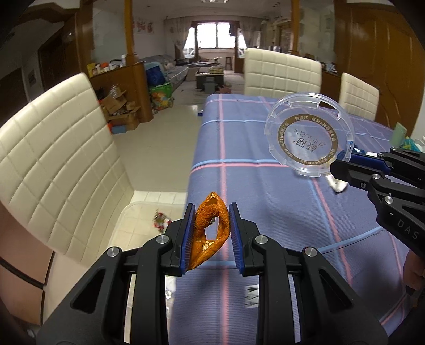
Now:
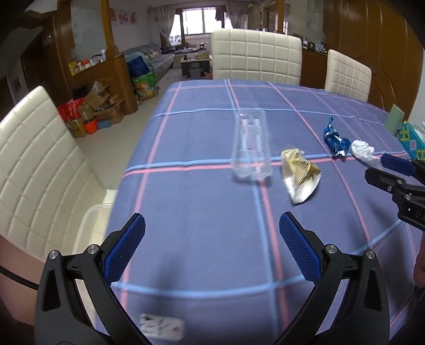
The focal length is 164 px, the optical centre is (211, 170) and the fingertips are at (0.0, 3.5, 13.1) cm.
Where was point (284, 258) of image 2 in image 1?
[338, 228]
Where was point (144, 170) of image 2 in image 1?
[219, 164]
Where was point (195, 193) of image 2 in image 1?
[269, 183]
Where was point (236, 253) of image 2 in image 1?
[308, 225]
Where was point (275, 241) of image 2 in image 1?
[330, 216]
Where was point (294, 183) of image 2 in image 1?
[333, 179]
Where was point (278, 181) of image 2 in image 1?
[323, 177]
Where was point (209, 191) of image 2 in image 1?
[279, 182]
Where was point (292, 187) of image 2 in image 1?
[333, 182]
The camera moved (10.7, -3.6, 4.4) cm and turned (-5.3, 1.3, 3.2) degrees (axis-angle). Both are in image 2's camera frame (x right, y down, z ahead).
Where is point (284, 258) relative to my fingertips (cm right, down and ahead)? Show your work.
Match in image 1: (338, 228)
Lens distortion: large, but it mostly cancels out here
With the camera's turn undone = (338, 228) rotated by (5.3, -1.3, -3.2) degrees = (332, 204)
Shift in y = 204 − 258 = -54 px
Pixels from centre = 204 − 170 = 34 px
Depth = (focal length × move down − pixels from centre × move ahead) / shift = (164 × (-3.6) − 34 × 4.4) / (-54) = (-590.4 − 149.6) / (-54) = -740 / (-54) = 13.7 cm
Right of the camera ≈ 7.3 cm
Down from the camera ≈ 8.9 cm
Offset = (right, down, depth) − fingertips = (7.3, 8.9, 13.7) − (0.0, 3.5, 13.1) = (7.3, 5.4, 0.6) cm
Between the fingers? no
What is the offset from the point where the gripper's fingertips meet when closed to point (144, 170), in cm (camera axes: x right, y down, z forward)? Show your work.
Match in image 1: (219, 164)
Lens distortion: small
With the camera's turn undone = (219, 164) rotated by (5.3, -1.3, -3.2) degrees = (215, 148)
Shift in x = 215 − 144 = 71 px
Pixels from centre = 215 − 211 = 4 px
Depth = (focal length × move right − pixels from centre × move ahead) / shift = (164 × 10.7 − 4 × 4.4) / 71 = (1754.8 − 17.6) / 71 = 1737.2 / 71 = 24.5 cm
Right of the camera ≈ -10.7 cm
Down from the camera ≈ -0.1 cm
Offset = (right, down, depth) − fingertips = (-10.7, -0.1, 24.5) − (0.0, 3.5, 13.1) = (-10.7, -3.6, 11.4) cm
Between the fingers? no
